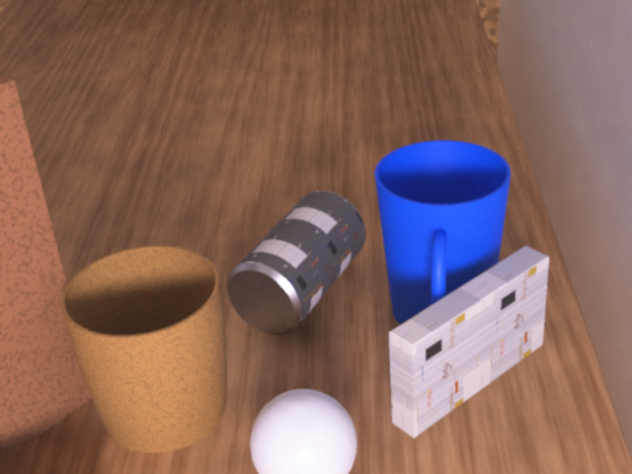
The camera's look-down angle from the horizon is 33 degrees.
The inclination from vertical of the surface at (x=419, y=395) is 0 degrees.
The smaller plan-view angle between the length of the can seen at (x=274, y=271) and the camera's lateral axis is 62 degrees.
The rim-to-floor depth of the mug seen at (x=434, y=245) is 0.12m.
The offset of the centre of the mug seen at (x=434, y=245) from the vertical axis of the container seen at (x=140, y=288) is 0.23m.
